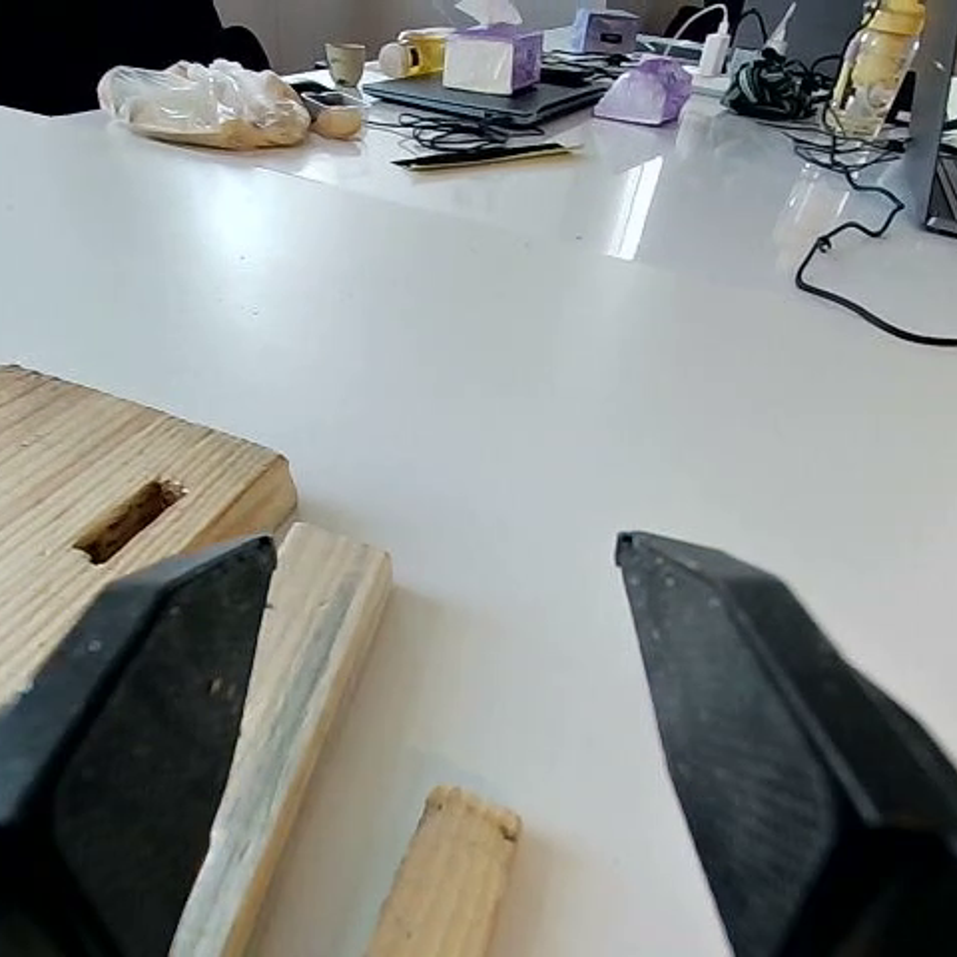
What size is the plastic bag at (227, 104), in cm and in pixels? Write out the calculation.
Actual size ≈ 19.1 cm
Edge pixels: (100, 104), (302, 104)
Apparent size = 302 - 100 = 202 px
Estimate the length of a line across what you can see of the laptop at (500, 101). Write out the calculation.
Actual size ≈ 29.9 cm
Edge pixels: (369, 95), (588, 106)
Apparent size = √((588 - 369)² + (106 - 95)²) = 219 px
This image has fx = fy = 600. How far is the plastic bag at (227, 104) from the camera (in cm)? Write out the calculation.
Depth = focal length · actual size / apparent size = 600 · 19.1 / 202 = 56.7 cm
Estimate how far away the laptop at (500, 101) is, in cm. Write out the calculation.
Depth = focal length · actual size / apparent size = 600 · 29.9 / 219 = 81.9 cm
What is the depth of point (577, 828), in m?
0.16
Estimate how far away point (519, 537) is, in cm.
23.6
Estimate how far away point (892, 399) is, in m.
0.33
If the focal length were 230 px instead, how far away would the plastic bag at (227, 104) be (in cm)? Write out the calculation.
Depth = focal length · actual size / apparent size = 230 · 19.1 / 202 = 21.7 cm
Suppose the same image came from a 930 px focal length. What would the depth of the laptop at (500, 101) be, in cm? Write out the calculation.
Depth = focal length · actual size / apparent size = 930 · 29.9 / 219 = 127.0 cm
